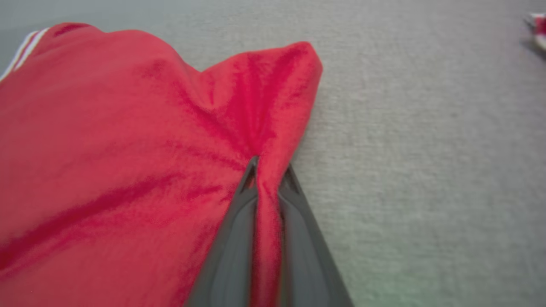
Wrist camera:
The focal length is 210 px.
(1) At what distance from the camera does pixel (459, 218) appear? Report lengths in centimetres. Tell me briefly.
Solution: Around 8.2 cm.
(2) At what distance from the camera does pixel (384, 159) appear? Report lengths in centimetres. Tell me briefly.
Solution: Around 9.8 cm.
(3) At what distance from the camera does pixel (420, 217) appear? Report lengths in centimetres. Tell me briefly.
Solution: Around 8.4 cm.
